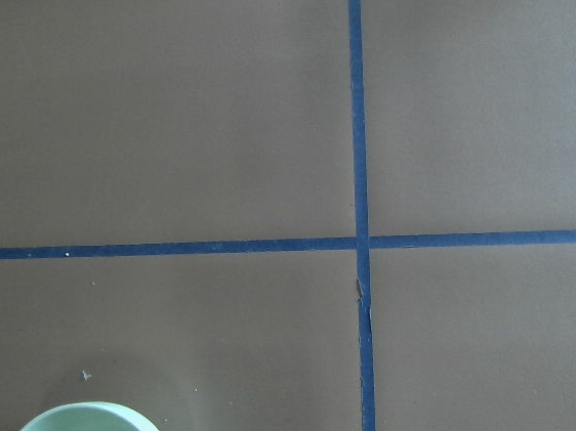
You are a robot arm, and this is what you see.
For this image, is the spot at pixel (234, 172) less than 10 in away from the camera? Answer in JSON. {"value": false}
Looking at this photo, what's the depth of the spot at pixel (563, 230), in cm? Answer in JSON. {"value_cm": 36.7}
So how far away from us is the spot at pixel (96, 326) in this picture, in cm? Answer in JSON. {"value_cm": 40.2}
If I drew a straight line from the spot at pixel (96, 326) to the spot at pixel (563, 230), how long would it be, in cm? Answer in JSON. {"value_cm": 38.6}
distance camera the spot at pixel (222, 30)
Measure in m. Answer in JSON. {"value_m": 0.414}
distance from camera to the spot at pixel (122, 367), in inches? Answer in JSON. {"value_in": 15.6}
